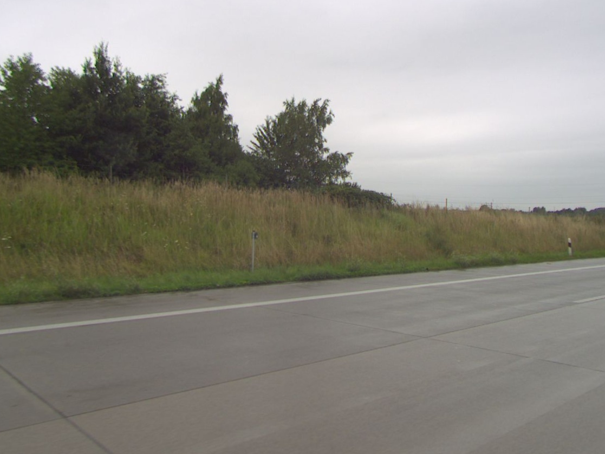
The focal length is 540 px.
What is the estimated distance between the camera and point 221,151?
44.8m

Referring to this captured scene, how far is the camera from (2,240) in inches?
576

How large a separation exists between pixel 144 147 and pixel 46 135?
7022 millimetres

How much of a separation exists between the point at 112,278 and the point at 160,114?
104 feet

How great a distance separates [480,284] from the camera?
14.3m

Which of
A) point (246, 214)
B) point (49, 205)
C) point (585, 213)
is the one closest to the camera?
point (49, 205)

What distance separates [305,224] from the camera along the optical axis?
888 inches

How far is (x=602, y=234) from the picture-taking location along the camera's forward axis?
43.0 metres

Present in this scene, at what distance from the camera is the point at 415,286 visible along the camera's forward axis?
13429 mm

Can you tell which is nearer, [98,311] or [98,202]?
[98,311]

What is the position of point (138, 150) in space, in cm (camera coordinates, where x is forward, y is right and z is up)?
(3696, -1146, 517)

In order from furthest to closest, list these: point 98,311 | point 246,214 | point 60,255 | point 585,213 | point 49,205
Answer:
point 585,213 → point 246,214 → point 49,205 → point 60,255 → point 98,311

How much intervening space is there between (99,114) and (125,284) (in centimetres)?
2419

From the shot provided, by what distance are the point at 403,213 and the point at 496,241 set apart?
20.9ft

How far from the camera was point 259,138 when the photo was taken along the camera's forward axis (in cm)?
5106

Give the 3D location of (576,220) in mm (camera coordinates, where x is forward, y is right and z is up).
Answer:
(44857, 22056, 518)

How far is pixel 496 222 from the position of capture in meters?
34.8

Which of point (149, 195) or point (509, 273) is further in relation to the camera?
point (149, 195)

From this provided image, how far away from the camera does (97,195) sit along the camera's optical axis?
60.8ft

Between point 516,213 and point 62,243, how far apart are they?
31.8 m

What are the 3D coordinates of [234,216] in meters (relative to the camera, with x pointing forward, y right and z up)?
(21.58, -2.75, 0.42)

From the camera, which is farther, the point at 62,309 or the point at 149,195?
the point at 149,195

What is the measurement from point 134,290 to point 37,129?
2817 centimetres
